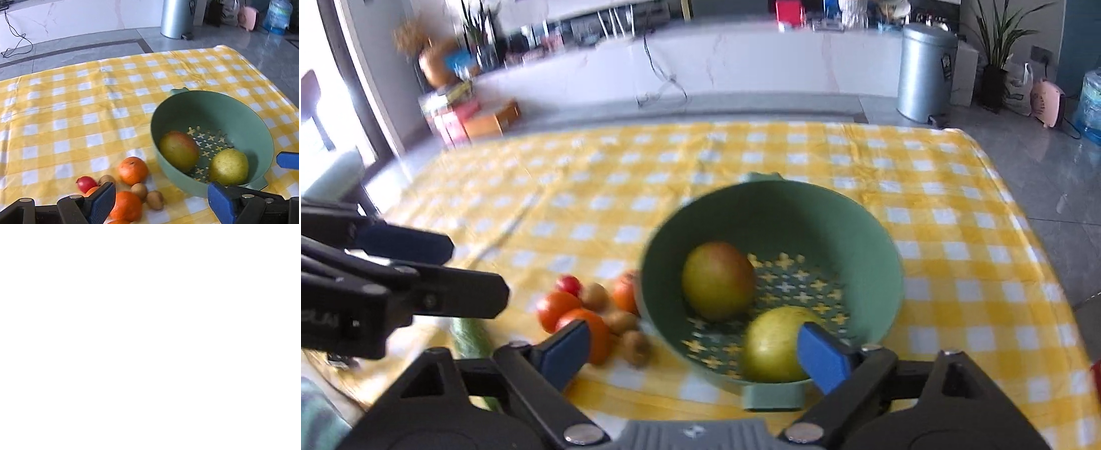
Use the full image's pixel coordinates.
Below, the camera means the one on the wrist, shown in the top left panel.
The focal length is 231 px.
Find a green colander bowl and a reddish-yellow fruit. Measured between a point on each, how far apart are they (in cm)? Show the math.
Green colander bowl: pixel (222, 110), depth ≈ 41.7 cm
Reddish-yellow fruit: pixel (179, 151), depth ≈ 34.8 cm
Difference in the image plane ≈ 11.0 cm
Depth difference = 41.7 - 34.8 = 6.9 cm
Straight-line distance = sqrt(difference in the image plane^2 + depth difference^2) = sqrt(11.0^2 + 6.9^2) = 13.0 cm
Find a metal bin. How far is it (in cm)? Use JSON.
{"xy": [179, 10], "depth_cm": 148.9}
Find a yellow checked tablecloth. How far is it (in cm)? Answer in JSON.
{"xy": [37, 117], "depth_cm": 42.9}
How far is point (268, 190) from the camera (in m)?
0.366
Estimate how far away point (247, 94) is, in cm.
55.0
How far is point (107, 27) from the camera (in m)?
1.628
